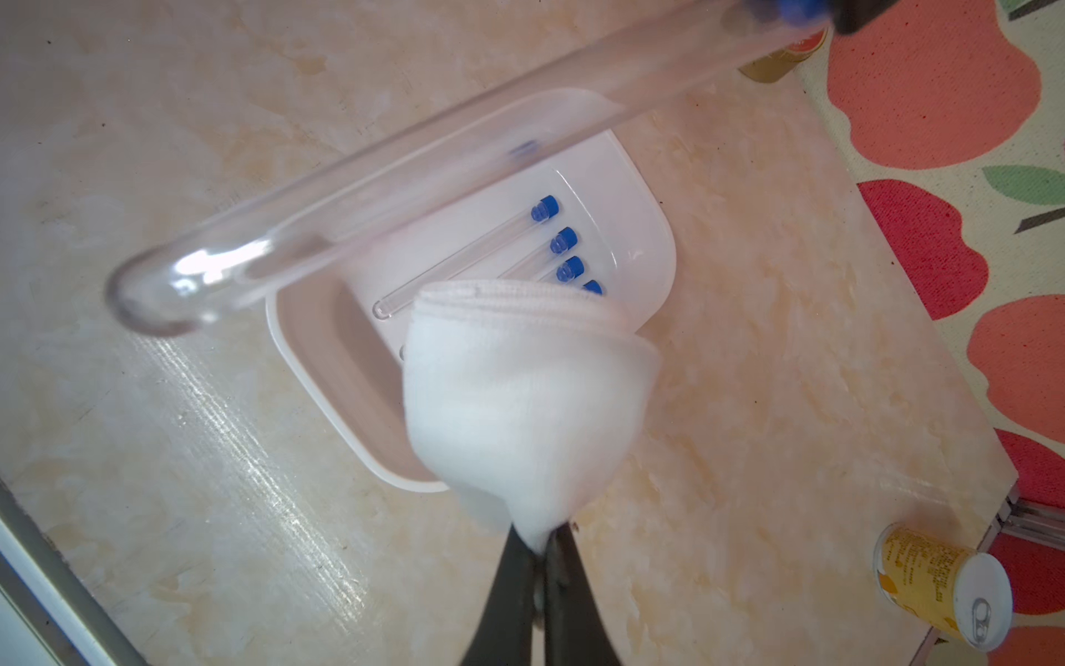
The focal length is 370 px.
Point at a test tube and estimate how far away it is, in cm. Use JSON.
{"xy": [523, 223], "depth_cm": 30.6}
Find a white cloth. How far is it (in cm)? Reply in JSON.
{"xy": [493, 329], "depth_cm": 8.4}
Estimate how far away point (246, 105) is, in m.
0.261
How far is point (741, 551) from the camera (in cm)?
33.9
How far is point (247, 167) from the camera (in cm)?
25.7
